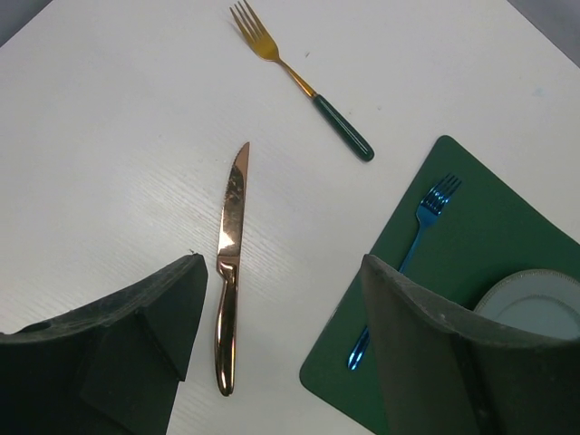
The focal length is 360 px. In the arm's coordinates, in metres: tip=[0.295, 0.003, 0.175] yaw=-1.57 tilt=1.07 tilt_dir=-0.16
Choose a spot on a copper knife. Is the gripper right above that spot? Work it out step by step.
Copper knife: pixel (232, 213)
Spot straight below the gripper: (238, 268)
Error right in the image ≈ -0.007 m
Error up in the image ≈ 0.048 m
Image right, in the arm's axes = (cos(yaw), sin(yaw)) = (cos(-1.57), sin(-1.57)) = (0.001, -1.000)
Image up, in the arm's axes = (-sin(yaw), cos(yaw)) = (1.000, 0.001)
Move = error right * image right + error up * image up = -0.007 * (0.001, -1.000) + 0.048 * (1.000, 0.001) = (0.048, 0.007) m
Goal = tip + move = (0.295, 0.003) + (0.048, 0.007) = (0.343, 0.010) m
Distance to move = sqrt(0.048^2 + 0.007^2) = 0.049 m
Lined up (within 0.02 m)? 0.049 >= 0.02, so no
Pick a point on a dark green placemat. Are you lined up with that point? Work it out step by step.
Dark green placemat: pixel (488, 236)
Spot straight below the gripper: (238, 268)
Error right in the image ≈ 0.267 m
Error up in the image ≈ 0.038 m
Image right, in the arm's axes = (cos(yaw), sin(yaw)) = (cos(-1.57), sin(-1.57)) = (0.001, -1.000)
Image up, in the arm's axes = (-sin(yaw), cos(yaw)) = (1.000, 0.001)
Move = error right * image right + error up * image up = 0.267 * (0.001, -1.000) + 0.038 * (1.000, 0.001) = (0.038, -0.267) m
Goal = tip + move = (0.295, 0.003) + (0.038, -0.267) = (0.333, -0.264) m
Distance to move = sqrt(0.038^2 + (-0.267)^2) = 0.270 m
Lined up (within 0.02 m)? 0.270 >= 0.02, so no
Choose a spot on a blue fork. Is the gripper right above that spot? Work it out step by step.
Blue fork: pixel (436, 199)
Spot straight below the gripper: (238, 268)
Error right in the image ≈ 0.195 m
Error up in the image ≈ 0.071 m
Image right, in the arm's axes = (cos(yaw), sin(yaw)) = (cos(-1.57), sin(-1.57)) = (0.001, -1.000)
Image up, in the arm's axes = (-sin(yaw), cos(yaw)) = (1.000, 0.001)
Move = error right * image right + error up * image up = 0.195 * (0.001, -1.000) + 0.071 * (1.000, 0.001) = (0.071, -0.195) m
Goal = tip + move = (0.295, 0.003) + (0.071, -0.195) = (0.366, -0.192) m
Distance to move = sqrt(0.071^2 + (-0.195)^2) = 0.208 m
Lined up (within 0.02 m)? 0.208 >= 0.02, so no
